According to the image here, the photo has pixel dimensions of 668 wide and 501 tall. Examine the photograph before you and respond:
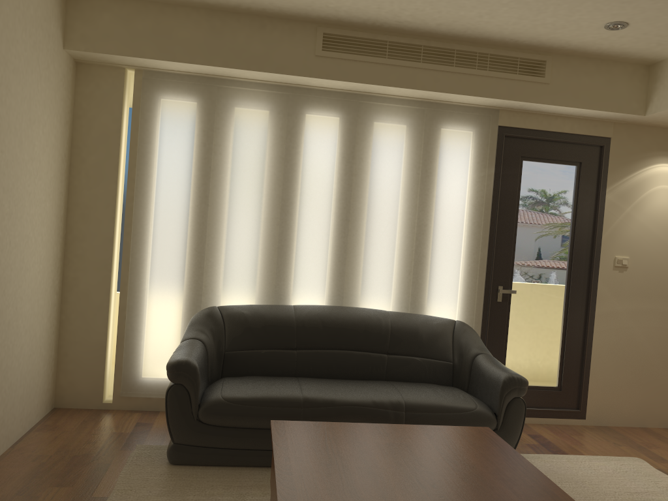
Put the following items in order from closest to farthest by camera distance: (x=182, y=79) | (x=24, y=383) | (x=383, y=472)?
(x=383, y=472)
(x=24, y=383)
(x=182, y=79)

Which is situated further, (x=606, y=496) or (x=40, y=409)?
(x=40, y=409)

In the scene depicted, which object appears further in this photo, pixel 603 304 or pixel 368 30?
pixel 603 304

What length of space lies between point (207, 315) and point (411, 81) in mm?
2299

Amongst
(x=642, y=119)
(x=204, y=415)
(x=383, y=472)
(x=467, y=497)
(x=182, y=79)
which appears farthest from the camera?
(x=642, y=119)

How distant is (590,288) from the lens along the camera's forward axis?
493 centimetres

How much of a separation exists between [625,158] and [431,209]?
177 cm

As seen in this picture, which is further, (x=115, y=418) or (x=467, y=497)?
(x=115, y=418)

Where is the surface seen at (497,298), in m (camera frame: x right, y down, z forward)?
(1.37, 0.40, 4.84)

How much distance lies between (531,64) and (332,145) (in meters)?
1.71

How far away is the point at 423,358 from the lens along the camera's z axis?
428cm

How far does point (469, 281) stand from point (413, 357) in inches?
35.2

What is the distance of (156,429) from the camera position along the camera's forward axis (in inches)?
161

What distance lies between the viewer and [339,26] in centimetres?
425

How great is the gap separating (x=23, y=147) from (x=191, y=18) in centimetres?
148

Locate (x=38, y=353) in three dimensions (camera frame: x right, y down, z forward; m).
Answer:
(-2.02, 0.70, 3.95)

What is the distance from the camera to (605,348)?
4965mm

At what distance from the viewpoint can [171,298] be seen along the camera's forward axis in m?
4.44

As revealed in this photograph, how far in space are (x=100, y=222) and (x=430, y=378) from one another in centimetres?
274

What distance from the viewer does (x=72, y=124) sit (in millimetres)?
4312

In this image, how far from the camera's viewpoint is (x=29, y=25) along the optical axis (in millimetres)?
3413

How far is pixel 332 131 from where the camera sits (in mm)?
4560

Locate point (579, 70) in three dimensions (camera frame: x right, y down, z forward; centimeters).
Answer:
(192, -141, 452)
